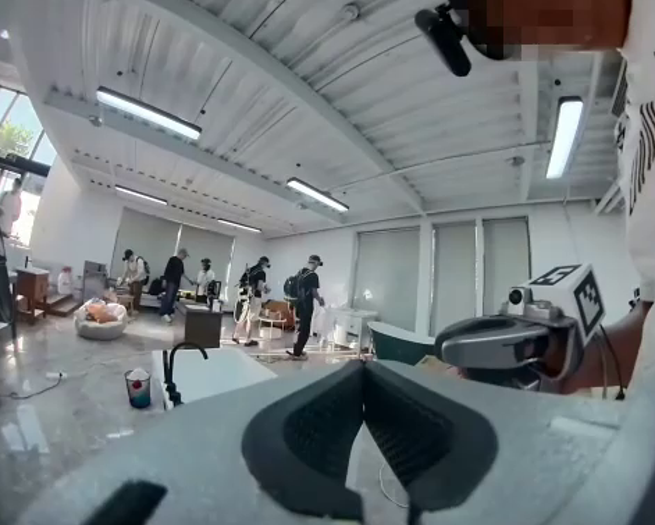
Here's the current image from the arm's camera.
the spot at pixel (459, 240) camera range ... 345.0 cm
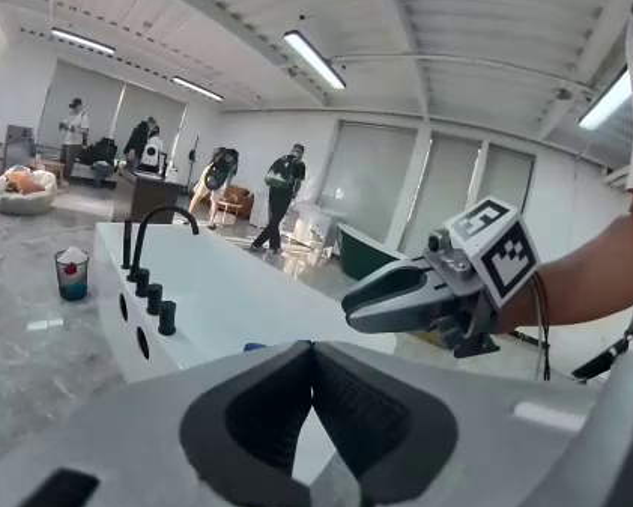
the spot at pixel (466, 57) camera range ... 151.2 cm
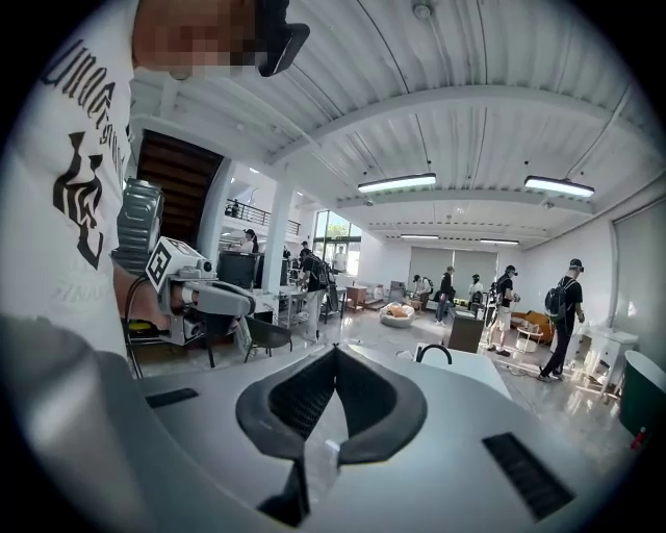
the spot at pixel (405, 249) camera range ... 542.5 cm
